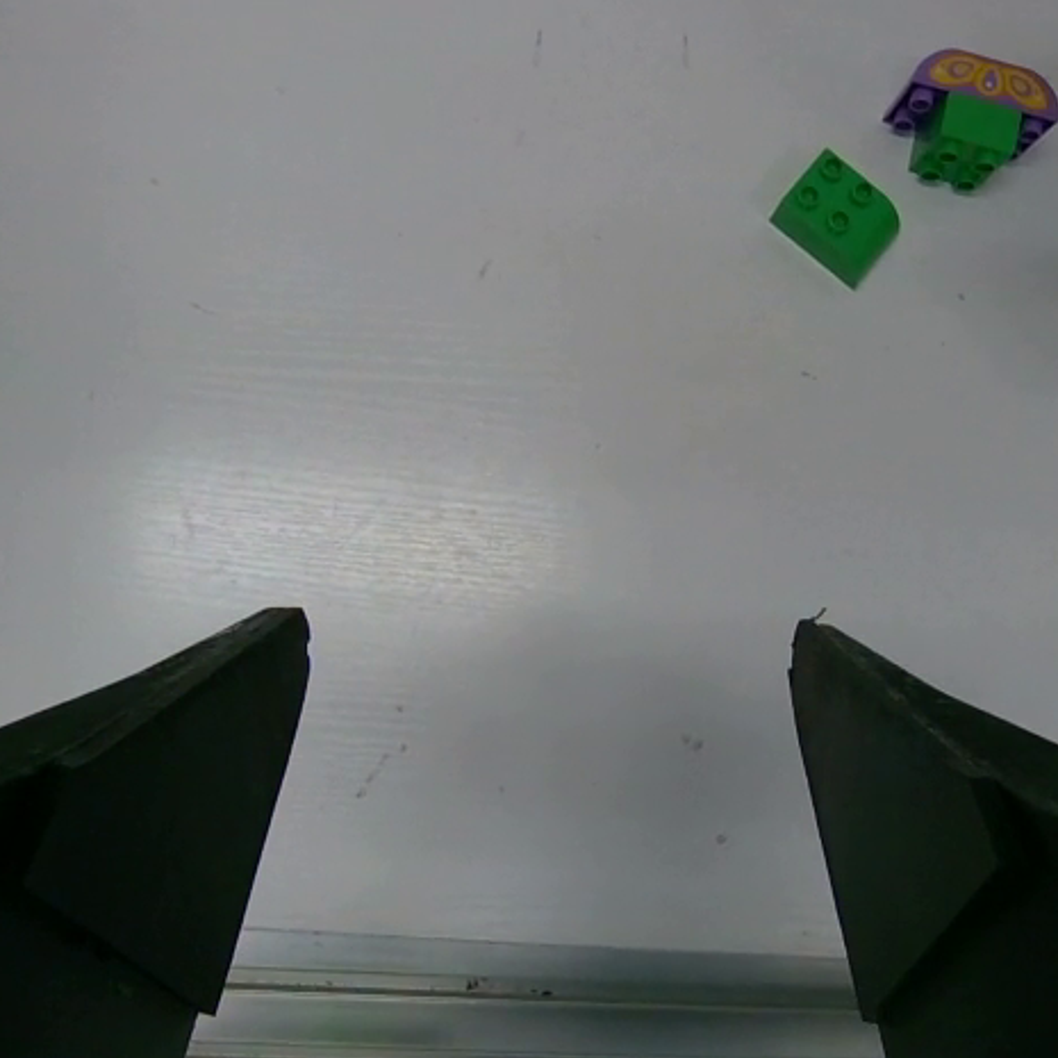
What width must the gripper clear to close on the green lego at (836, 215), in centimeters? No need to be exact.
5 centimeters.

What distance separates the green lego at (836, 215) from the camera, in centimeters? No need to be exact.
36 centimeters.

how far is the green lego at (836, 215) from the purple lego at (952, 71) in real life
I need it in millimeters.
74 millimeters.

